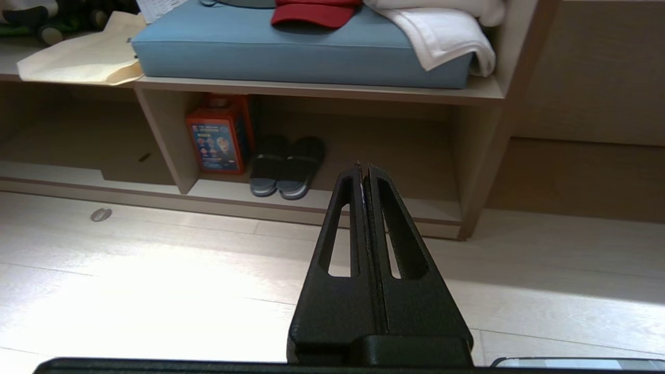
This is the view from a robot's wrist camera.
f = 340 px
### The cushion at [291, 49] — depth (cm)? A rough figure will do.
68 centimetres

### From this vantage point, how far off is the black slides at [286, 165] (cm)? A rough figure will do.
103 centimetres

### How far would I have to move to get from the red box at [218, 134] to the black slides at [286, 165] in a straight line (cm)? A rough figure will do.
21 centimetres

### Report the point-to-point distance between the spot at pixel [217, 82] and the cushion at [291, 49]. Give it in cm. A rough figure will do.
19 centimetres

